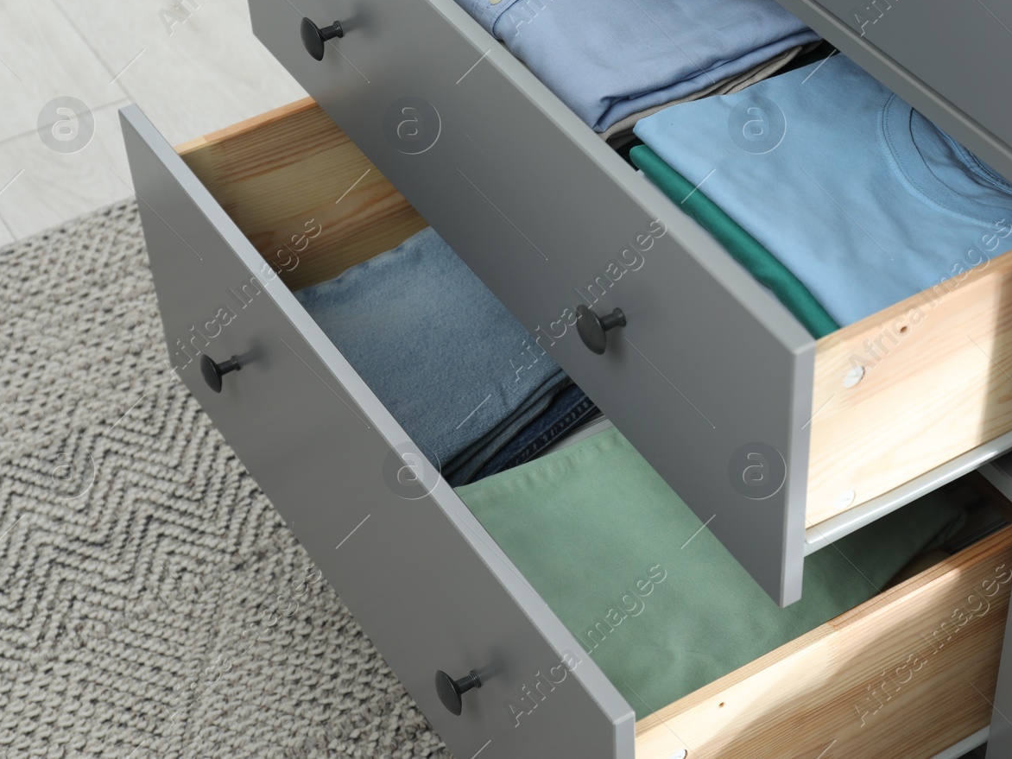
In this picture, how far from the camera is the green folded fabric at (672, 566)? 1.98 m from the camera.
Say the depth of the folded denim trousers at (437, 351). The camera is 2.20 m from the folded denim trousers at (437, 351).
Quick sanity check: the surface at (818, 585) more than 1.6 m out from the camera? Yes or no? yes
the depth at the surface at (287, 127)? 2.18 m or so.
camera to the surface at (614, 511) distance pls Close to 2.03 m.
How far does the camera sit from the surface at (150, 553)? 2.31 m or so.
